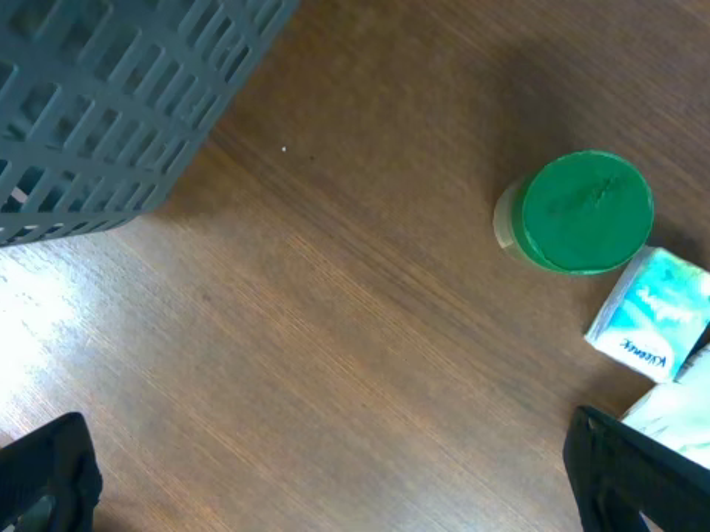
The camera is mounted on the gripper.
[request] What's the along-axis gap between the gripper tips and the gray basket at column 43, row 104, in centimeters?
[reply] Estimated 12.3 cm.
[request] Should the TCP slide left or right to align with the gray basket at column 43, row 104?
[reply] Left, that's it.
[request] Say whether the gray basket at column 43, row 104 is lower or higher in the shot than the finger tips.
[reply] The gray basket at column 43, row 104 is higher in the shot.
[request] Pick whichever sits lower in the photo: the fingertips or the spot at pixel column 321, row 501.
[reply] In the photo, the spot at pixel column 321, row 501 appears lower than the fingertips.
